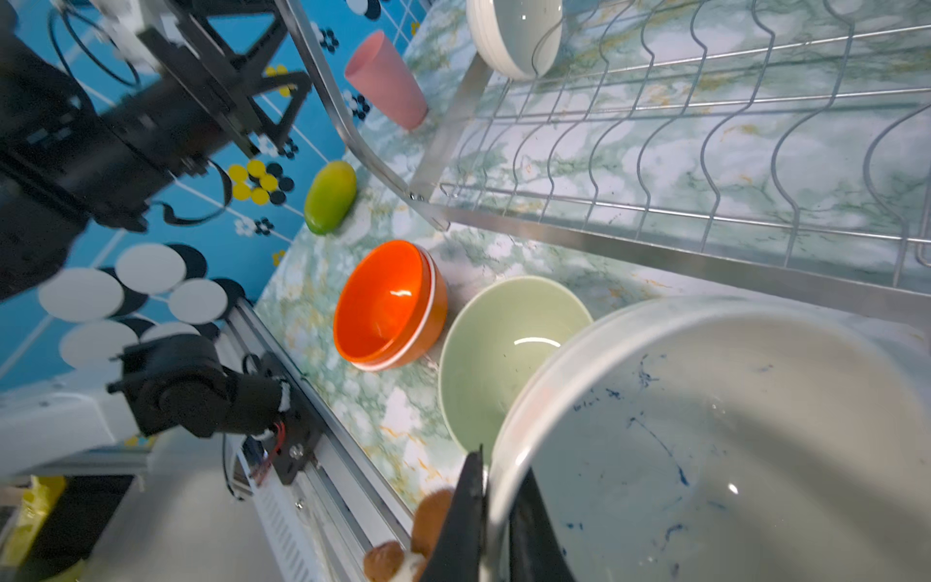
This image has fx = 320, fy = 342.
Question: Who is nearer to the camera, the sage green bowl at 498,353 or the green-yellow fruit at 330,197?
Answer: The sage green bowl.

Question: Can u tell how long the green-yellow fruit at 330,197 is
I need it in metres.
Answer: About 0.118 m.

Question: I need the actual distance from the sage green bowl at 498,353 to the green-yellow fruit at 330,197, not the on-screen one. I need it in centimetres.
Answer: About 38.7 cm.

